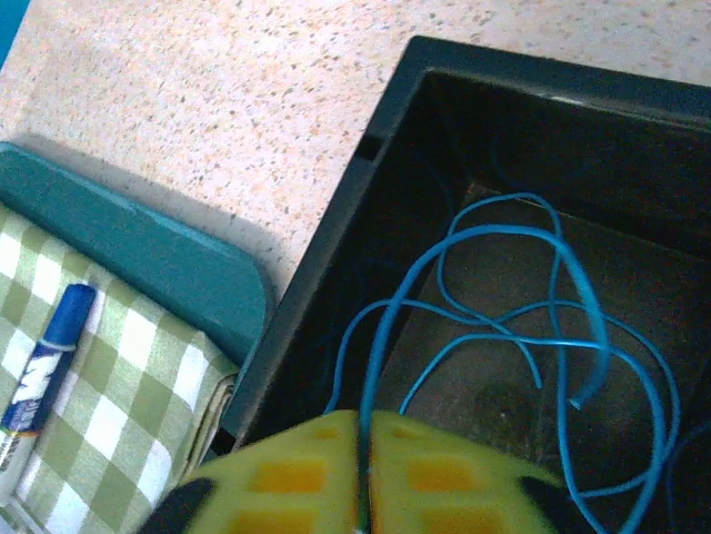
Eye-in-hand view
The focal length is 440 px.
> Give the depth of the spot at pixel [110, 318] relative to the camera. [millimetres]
241 millimetres
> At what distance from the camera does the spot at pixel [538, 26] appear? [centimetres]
19.0 centimetres
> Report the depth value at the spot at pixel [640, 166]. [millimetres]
108 millimetres
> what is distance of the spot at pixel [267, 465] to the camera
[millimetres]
70 millimetres
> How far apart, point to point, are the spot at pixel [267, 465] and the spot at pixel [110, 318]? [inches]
8.3 inches
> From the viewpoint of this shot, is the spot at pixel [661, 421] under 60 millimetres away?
no
